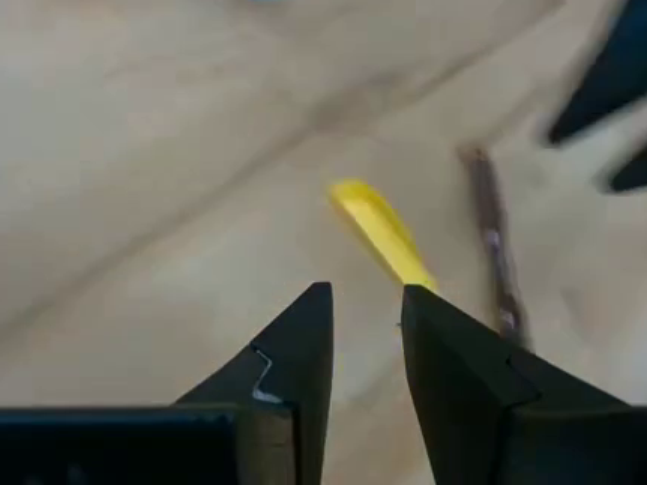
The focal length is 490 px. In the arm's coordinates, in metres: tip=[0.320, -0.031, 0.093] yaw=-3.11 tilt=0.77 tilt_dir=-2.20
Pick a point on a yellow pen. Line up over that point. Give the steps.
Yellow pen: pixel (383, 237)
Where the gripper would land: (232, 317)
Gap right in the image: about 0.069 m
Gap up in the image: about 0.036 m
Image right, in the arm's axes = (cos(yaw), sin(yaw)) = (cos(-3.11), sin(-3.11)) = (-1.000, -0.032)
Image up, in the arm's axes = (-sin(yaw), cos(yaw)) = (0.032, -1.000)
Move = gap right * image right + gap up * image up = 0.069 * (-1.000, -0.032) + 0.036 * (0.032, -1.000) = (-0.068, -0.038) m
Target = tip + move = (0.320, -0.031) + (-0.068, -0.038) = (0.252, -0.069) m
Length of the move = sqrt((-0.068)^2 + (-0.038)^2) = 0.078 m
Lined up before moving (within 0.02 m)? 0.078 >= 0.02, so no
